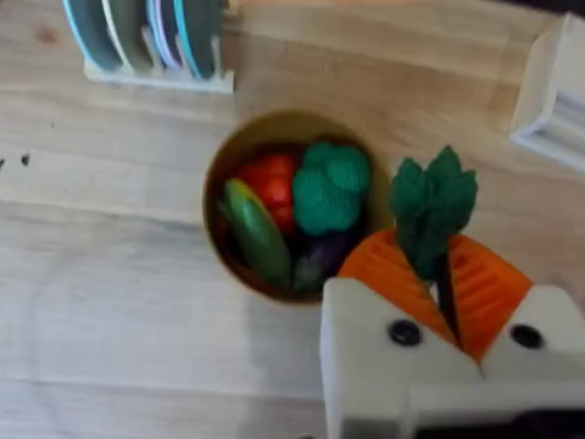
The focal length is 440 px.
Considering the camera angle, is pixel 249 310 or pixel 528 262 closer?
pixel 249 310

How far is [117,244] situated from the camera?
387 millimetres

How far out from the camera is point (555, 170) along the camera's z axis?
0.45 m

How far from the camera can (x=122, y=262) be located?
385 mm

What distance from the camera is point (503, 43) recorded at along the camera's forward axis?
0.46 m

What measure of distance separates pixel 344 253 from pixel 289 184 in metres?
0.07

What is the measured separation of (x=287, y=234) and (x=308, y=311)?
83mm

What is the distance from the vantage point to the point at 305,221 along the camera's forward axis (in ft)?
1.09

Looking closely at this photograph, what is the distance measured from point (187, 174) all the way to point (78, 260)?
11.5 cm

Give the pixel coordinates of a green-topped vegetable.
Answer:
(432, 209)

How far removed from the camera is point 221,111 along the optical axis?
1.359 feet

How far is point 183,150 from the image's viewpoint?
406 mm

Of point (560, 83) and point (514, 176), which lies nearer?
point (560, 83)

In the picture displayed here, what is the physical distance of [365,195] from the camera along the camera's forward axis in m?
0.34

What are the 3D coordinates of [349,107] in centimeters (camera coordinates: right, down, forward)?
(5.5, -10.8, 43.0)

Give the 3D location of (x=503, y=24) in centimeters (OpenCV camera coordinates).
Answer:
(22.5, -20.6, 46.3)

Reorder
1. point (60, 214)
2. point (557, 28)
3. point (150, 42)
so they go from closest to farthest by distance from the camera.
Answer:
point (150, 42) < point (60, 214) < point (557, 28)

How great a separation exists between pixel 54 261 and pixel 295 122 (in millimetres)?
232
